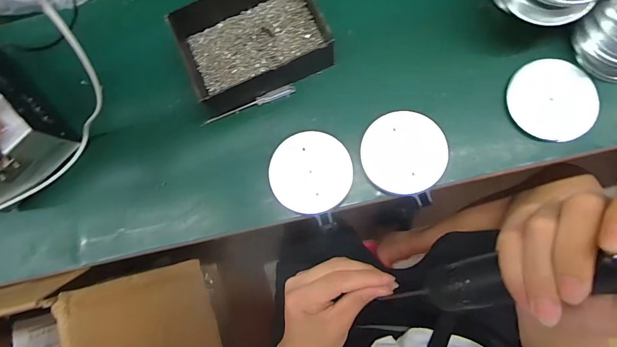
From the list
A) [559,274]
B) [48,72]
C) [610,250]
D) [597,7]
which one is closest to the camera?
[610,250]

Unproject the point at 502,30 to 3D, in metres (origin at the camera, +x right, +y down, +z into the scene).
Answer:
(0.237, -0.174, 0.422)

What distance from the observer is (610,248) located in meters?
0.17

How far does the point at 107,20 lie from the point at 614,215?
550 millimetres

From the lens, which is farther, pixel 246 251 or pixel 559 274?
pixel 246 251

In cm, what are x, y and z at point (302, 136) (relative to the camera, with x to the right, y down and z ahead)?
(-0.7, -4.4, 41.2)

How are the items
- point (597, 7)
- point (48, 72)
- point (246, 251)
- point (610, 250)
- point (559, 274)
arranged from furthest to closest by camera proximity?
point (246, 251)
point (48, 72)
point (597, 7)
point (559, 274)
point (610, 250)

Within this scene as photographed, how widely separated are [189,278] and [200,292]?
0.03m

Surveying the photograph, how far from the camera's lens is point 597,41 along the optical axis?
1.236 ft

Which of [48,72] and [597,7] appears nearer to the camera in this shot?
[597,7]

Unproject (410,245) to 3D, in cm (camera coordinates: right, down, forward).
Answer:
(25.6, 18.3, 87.1)

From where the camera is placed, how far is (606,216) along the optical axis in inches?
6.85

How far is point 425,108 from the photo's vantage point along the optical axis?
1.329 feet

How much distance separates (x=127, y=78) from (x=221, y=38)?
5.28 inches

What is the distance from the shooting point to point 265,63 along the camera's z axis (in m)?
0.42

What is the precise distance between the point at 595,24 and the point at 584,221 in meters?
0.31

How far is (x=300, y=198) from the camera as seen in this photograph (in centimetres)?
40.0

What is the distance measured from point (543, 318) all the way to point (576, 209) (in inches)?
2.58

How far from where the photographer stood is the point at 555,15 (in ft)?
1.17

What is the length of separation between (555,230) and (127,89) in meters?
0.47

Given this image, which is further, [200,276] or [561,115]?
[200,276]

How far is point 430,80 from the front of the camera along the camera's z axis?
1.370ft

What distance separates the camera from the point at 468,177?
1.282 feet
